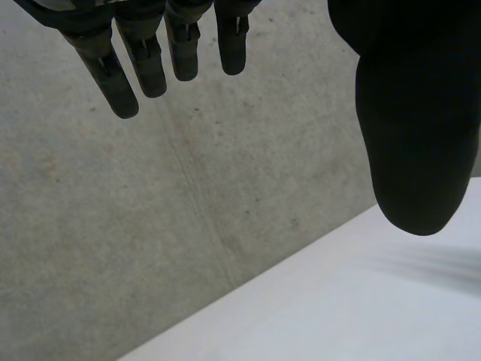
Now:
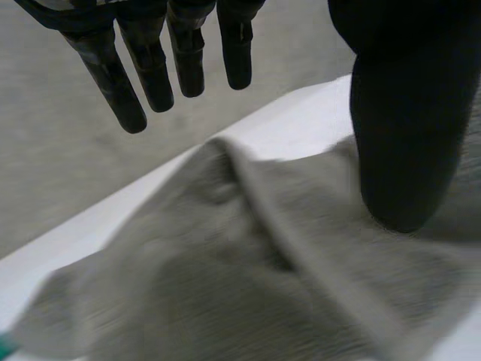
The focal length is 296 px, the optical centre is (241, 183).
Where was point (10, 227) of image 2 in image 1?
[151, 317]
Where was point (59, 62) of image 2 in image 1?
[202, 177]
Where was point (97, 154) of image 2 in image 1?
[222, 254]
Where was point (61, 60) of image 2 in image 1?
[204, 176]
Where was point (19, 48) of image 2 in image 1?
[177, 170]
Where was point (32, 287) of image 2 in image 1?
out of view
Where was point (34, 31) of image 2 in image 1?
[188, 156]
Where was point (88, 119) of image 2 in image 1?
[218, 223]
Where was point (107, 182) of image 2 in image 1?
[228, 279]
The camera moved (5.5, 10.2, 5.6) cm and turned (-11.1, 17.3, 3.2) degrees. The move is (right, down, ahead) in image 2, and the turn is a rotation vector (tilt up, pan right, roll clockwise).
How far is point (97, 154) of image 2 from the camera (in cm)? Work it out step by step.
Match in image 1: (222, 254)
Lens distortion: small
Corrected for the turn = (222, 254) rotated by (11.1, -17.3, -3.2) degrees = (132, 201)
Disparity in y = 201 − 154 = 47 px
Pixels from centre = 201 − 183 = 18 px
Depth = (focal length × move down − pixels from centre × move ahead) / disparity = (296 × 10.2 − 18 × 5.6) / 47 = (3019.2 − 100.8) / 47 = 2918.4 / 47 = 62.1 cm
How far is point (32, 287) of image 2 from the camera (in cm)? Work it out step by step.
Match in image 1: out of view, so can't triangulate
Depth by eye ≈ 36.1 cm
